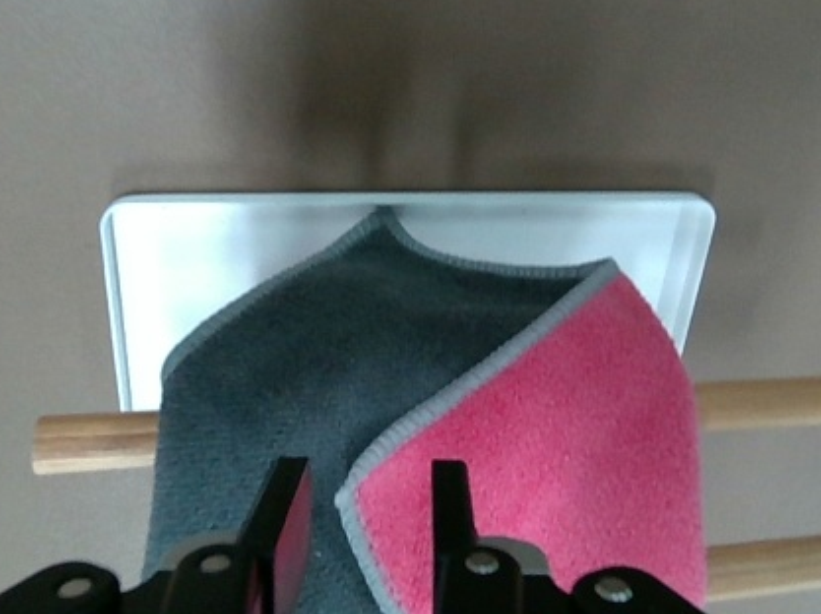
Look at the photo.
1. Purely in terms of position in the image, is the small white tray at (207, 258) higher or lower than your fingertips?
In the image, the small white tray at (207, 258) appears higher than the fingertips.
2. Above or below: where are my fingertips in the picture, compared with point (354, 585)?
The fingertips appear above point (354, 585) in the picture.
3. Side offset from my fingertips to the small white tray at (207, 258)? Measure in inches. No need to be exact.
For the small white tray at (207, 258): 3 in to the left.
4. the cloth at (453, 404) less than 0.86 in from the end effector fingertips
No.
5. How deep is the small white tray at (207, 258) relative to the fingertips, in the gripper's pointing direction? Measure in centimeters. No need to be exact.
About 13 cm, forward only.
